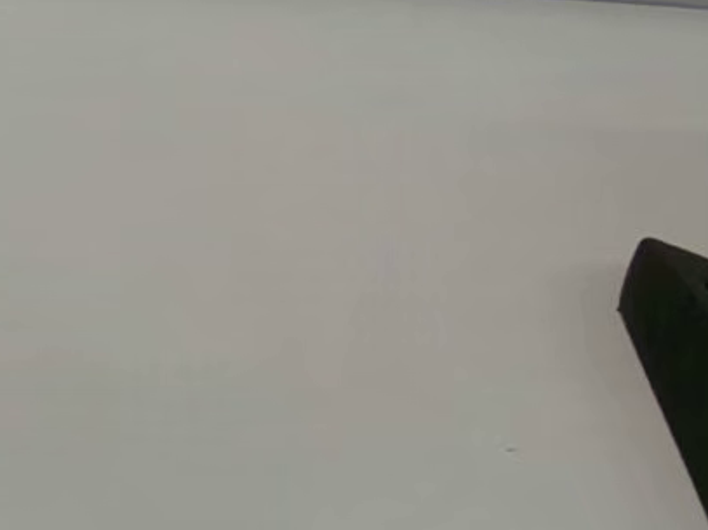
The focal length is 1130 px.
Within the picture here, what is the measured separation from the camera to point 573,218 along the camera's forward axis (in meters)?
0.484

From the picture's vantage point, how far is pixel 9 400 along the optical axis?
338 mm

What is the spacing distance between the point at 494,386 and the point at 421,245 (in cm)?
7.8

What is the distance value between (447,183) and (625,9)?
0.784 feet

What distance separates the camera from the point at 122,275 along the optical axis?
1.308 ft

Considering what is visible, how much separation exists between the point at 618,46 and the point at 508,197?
18.3cm

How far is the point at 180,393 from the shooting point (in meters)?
0.356

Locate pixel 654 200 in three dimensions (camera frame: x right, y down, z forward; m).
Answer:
(0.123, -0.026, 0.509)

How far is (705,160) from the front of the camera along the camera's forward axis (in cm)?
54.5

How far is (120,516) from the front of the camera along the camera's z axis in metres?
0.311

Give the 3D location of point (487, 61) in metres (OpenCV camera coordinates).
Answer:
(0.063, -0.101, 0.590)

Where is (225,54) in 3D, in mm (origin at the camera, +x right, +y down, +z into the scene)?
(-64, -102, 547)

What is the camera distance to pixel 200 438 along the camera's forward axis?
34.2cm

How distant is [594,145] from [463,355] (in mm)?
176

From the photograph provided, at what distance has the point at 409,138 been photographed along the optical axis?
0.515 metres

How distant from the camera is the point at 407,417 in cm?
36.8

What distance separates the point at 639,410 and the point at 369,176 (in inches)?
5.92

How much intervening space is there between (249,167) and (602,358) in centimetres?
16.0
